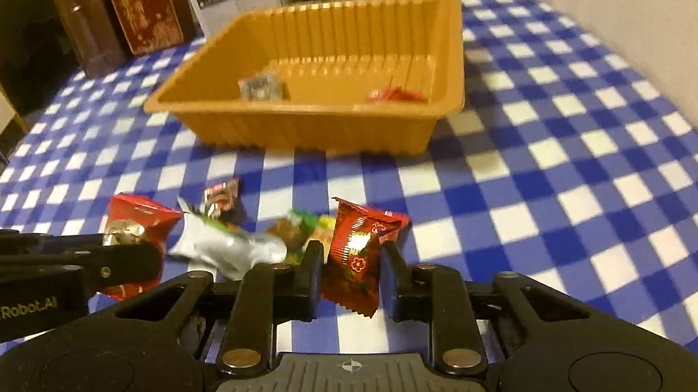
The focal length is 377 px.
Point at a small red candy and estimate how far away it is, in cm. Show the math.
Position in the image: (360, 255)
Edge pixels: (347, 309), (371, 208)
Size in the image = √((371 - 347)² + (309 - 208)²) = 104 px
Actual size ≈ 4.1 cm
Depth = focal length · actual size / size in the image = 377 · 4.1 / 104 = 14.9 cm
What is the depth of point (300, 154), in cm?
32.3
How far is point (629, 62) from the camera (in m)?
0.351
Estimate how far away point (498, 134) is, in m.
0.304
